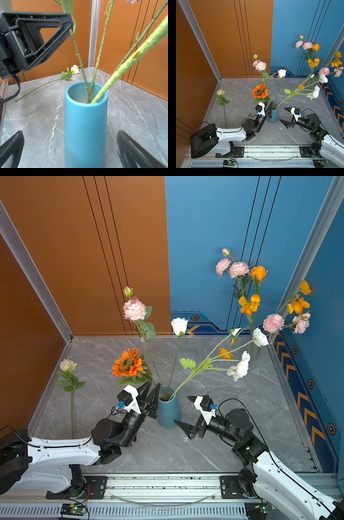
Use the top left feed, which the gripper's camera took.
how far is the blue vase @ (x=85, y=123) away from the gripper tips
[cm]
~5.1 cm

